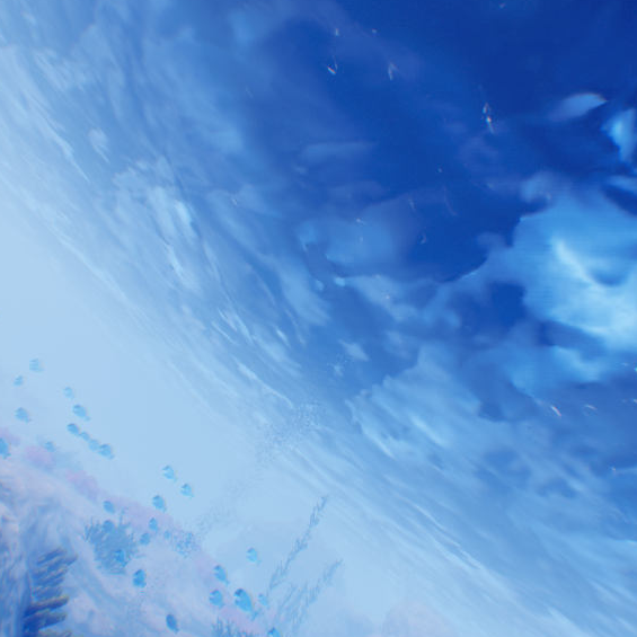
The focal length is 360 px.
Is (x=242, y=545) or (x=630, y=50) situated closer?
(x=630, y=50)

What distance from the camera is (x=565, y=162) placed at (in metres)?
6.19

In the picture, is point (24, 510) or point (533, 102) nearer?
point (533, 102)

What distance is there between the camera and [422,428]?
1560cm

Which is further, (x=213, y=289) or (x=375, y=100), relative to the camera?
(x=213, y=289)

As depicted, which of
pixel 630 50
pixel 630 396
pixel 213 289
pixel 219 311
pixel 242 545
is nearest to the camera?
pixel 630 50

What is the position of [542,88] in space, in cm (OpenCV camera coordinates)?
(349, -359, 571)

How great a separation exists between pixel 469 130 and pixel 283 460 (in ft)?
130

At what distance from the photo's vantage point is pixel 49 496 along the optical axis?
1146cm

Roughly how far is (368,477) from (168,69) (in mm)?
24722

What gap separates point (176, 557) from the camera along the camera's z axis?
69.2ft

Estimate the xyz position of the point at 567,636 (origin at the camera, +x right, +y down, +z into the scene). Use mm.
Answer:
(14700, 18808, 21854)

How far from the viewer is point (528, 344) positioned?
920 centimetres

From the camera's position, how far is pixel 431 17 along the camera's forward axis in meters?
5.93

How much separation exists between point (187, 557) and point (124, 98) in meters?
24.5

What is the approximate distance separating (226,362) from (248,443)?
79.9ft

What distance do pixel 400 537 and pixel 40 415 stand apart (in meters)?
37.2

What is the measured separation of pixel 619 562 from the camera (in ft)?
43.5

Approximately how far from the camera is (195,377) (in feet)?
130

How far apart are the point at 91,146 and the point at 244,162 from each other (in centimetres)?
1074

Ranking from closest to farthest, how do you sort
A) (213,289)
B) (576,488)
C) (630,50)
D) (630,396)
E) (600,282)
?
(630,50) → (600,282) → (630,396) → (576,488) → (213,289)

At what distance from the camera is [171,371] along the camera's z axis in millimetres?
47440

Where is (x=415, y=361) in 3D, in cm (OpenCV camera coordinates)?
(334, 148, 1260)
